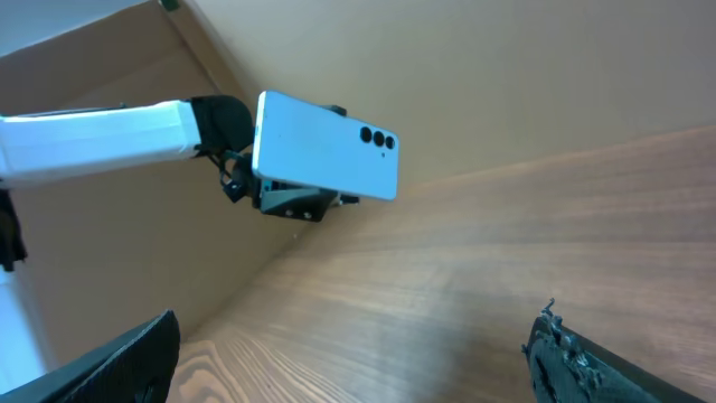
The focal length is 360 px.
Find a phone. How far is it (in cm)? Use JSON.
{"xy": [321, 150], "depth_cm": 30.7}
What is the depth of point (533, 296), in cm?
40.0
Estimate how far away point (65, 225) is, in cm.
78.8
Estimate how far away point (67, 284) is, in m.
0.781
